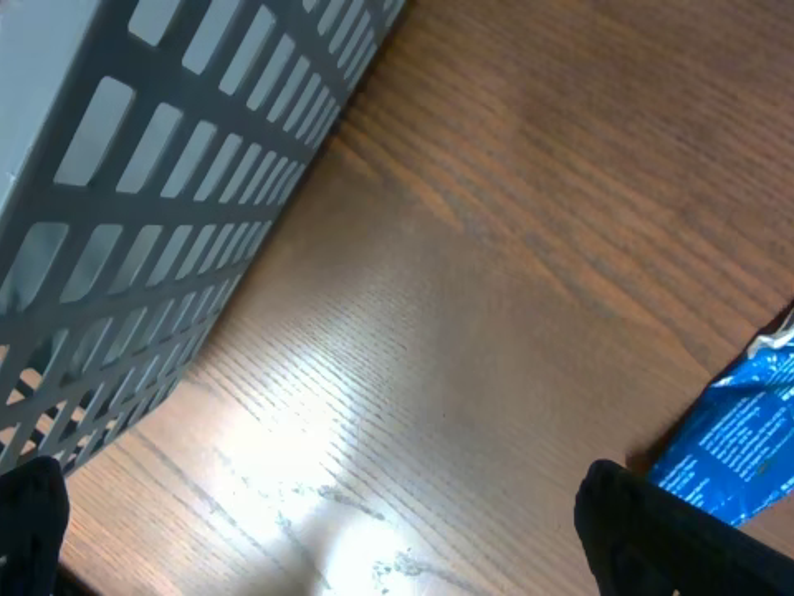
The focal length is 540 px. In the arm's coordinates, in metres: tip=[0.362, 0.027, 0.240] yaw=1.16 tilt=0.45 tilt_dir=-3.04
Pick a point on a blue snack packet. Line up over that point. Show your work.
Blue snack packet: at (761, 436)
Spot straight below the gripper: (408, 325)
Gap right in the image ≈ 0.183 m
Gap up in the image ≈ -0.048 m
Image right, in the arm's axes = (cos(yaw), sin(yaw)) = (cos(1.16), sin(1.16)) = (0.399, 0.917)
Image up, in the arm's axes = (-sin(yaw), cos(yaw)) = (-0.917, 0.399)
Move = gap right × image right + gap up × image up = 0.183 × (0.399, 0.917) + (-0.048) × (-0.917, 0.399) = (0.117, 0.149) m
Goal = tip + move = (0.362, 0.027) + (0.117, 0.149) = (0.479, 0.176) m
Length of the move = √(0.117² + 0.149²) = 0.189 m
Already lined up (within 0.02 m)? 0.189 ≥ 0.02, so no
